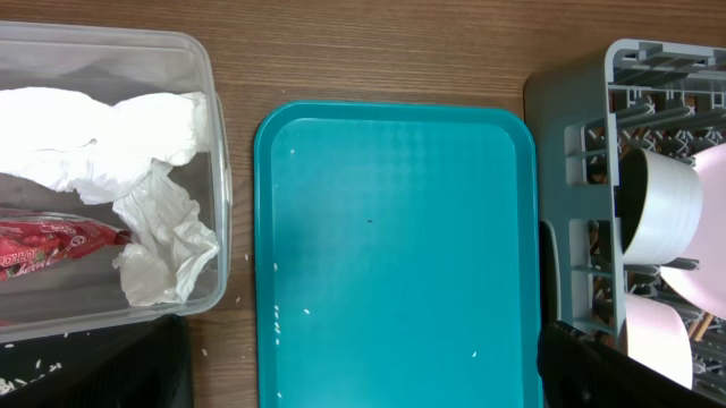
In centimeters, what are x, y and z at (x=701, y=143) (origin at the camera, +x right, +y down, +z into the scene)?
(41.9, -7.7, 45.3)

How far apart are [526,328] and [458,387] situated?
0.102 metres

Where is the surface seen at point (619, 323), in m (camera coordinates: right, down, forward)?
(0.232, 0.108, 0.331)

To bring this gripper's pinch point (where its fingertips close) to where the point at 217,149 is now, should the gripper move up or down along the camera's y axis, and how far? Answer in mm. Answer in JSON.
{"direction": "up", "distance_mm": 72}

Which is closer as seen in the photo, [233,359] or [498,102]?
[233,359]

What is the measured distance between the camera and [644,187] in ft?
1.050

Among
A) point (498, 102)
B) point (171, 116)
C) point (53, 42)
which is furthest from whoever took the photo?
point (498, 102)

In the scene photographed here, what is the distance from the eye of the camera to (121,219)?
27.3 cm

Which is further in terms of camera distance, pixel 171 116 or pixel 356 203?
pixel 356 203

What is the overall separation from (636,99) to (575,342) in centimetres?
48.4

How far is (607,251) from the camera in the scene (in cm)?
34.4

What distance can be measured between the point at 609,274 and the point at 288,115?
0.338 m

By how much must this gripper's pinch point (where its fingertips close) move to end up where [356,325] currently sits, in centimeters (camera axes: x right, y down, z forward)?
(-0.7, 8.8, 27.6)

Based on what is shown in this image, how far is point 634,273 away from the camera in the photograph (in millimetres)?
447

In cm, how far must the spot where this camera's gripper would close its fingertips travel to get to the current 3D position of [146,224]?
24.0

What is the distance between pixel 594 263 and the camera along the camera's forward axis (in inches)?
14.28

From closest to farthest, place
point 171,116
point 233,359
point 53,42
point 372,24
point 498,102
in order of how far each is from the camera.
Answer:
1. point 53,42
2. point 171,116
3. point 233,359
4. point 372,24
5. point 498,102

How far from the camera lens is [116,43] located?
236mm

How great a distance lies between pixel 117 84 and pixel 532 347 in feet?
1.596

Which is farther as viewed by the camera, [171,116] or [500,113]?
[500,113]

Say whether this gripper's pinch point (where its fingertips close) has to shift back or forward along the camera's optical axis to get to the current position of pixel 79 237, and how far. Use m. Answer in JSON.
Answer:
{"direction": "forward", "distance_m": 0.156}

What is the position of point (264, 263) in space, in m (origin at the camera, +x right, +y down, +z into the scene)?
(-0.094, 0.055, 0.349)

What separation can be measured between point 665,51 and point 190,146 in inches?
17.91

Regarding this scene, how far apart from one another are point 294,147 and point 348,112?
2.56 inches

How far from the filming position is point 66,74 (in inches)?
11.17

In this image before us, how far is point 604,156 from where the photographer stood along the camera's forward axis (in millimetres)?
345

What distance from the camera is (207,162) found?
12.91 inches
